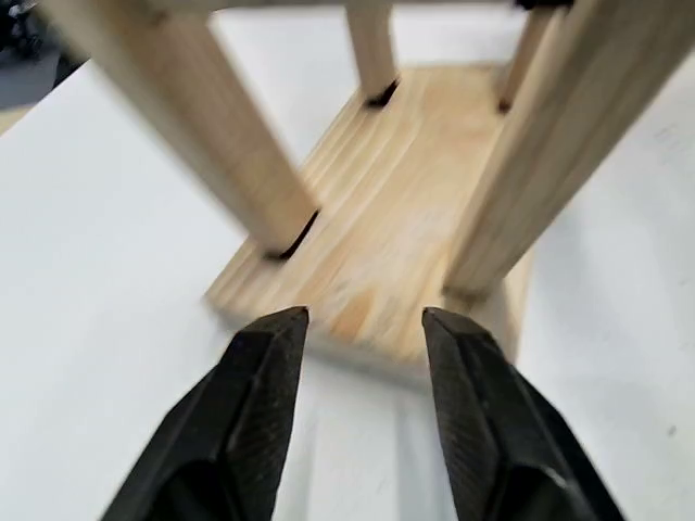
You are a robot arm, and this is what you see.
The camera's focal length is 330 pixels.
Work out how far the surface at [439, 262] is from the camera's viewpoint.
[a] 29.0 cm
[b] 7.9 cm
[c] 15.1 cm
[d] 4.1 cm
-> [c] 15.1 cm
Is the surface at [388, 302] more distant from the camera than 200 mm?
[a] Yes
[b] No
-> [b] No
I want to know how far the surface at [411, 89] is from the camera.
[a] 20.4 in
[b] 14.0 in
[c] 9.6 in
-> [c] 9.6 in
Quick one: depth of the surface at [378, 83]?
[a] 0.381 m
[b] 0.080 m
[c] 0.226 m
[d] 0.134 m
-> [c] 0.226 m
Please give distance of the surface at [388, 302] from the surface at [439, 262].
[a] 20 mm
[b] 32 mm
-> [b] 32 mm
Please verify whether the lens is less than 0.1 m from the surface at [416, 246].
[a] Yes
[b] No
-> [b] No
